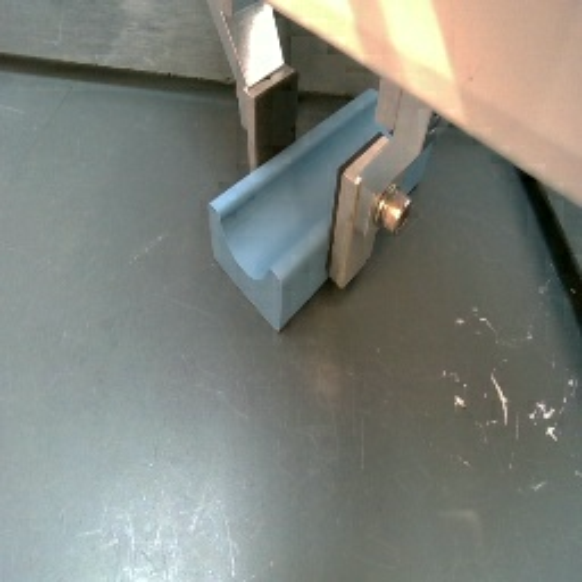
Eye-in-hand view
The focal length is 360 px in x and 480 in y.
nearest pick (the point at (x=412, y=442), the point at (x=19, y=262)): the point at (x=412, y=442)
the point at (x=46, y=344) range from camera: 4.9 inches
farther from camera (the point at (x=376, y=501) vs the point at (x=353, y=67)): the point at (x=353, y=67)
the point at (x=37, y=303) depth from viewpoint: 5.2 inches
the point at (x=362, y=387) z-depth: 4.8 inches
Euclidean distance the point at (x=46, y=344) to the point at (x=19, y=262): 1.4 inches
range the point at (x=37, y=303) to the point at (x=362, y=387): 4.8 inches
